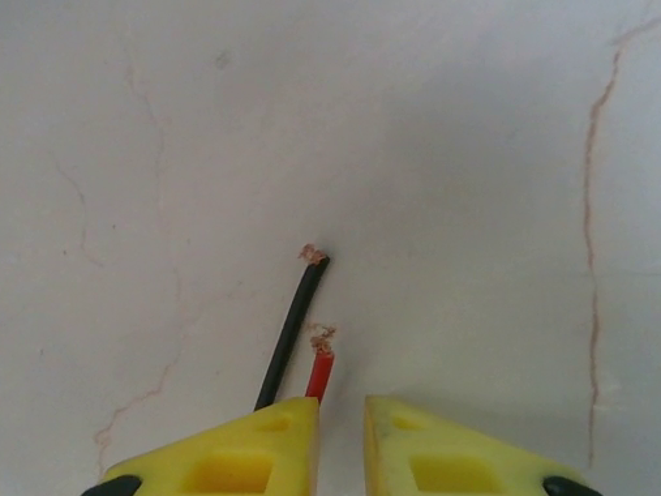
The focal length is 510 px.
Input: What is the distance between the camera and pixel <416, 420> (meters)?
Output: 0.082
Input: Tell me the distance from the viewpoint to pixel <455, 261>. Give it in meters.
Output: 0.090
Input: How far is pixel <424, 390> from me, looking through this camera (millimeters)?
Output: 96
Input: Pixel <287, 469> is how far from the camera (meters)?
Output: 0.067
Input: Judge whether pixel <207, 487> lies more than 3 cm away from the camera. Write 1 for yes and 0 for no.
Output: 1
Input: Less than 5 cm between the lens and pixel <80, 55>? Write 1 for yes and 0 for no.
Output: 0
